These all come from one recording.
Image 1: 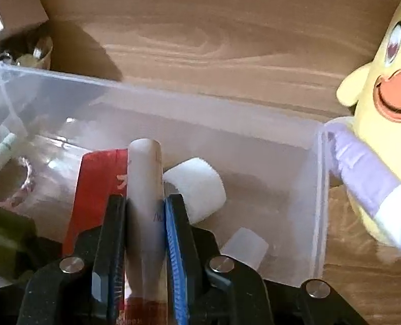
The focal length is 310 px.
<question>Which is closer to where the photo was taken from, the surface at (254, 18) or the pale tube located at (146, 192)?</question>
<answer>the pale tube located at (146, 192)</answer>
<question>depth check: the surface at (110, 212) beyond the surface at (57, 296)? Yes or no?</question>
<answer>yes</answer>
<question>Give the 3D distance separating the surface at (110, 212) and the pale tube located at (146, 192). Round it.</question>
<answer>2 centimeters</answer>
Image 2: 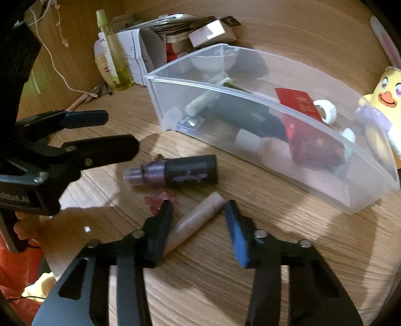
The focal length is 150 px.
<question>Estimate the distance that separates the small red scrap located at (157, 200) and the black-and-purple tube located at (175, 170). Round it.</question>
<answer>3 centimeters</answer>
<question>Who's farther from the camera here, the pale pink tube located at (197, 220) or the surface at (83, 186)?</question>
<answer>the surface at (83, 186)</answer>
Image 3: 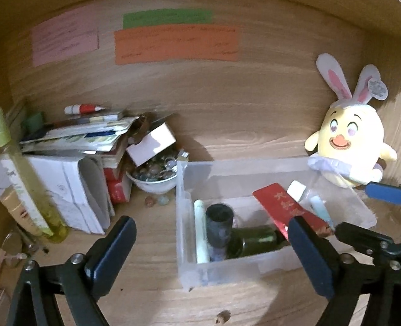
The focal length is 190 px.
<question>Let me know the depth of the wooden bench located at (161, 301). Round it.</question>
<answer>18 centimeters</answer>
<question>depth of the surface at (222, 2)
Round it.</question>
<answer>24 centimeters</answer>
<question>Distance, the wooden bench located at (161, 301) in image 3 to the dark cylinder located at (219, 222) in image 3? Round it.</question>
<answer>13 centimeters</answer>
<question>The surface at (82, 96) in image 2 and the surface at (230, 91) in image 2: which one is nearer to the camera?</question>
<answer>the surface at (230, 91) in image 2</answer>
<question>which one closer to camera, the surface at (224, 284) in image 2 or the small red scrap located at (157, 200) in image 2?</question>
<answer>the surface at (224, 284) in image 2</answer>
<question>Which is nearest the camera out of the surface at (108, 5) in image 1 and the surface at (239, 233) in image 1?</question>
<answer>the surface at (239, 233) in image 1</answer>
